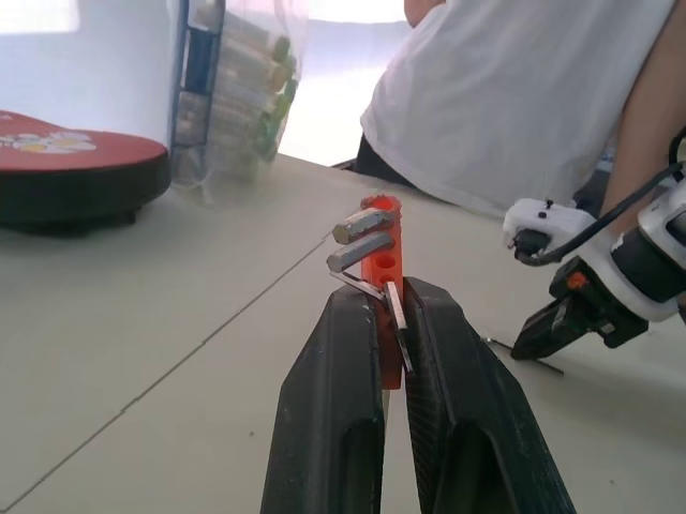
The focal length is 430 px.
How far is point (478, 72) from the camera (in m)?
0.627
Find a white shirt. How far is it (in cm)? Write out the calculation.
Pixel: (494, 111)
Edge pixels: (414, 31), (613, 127)
Apparent size = sqrt((613 - 414)^2 + (127 - 31)^2) = 221 px
Real size: about 32.9 cm
Depth = focal length * real size / apparent size = 430 * 32.9 / 221 = 64.0 cm
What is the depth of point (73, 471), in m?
0.212
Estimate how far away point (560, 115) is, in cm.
61.6
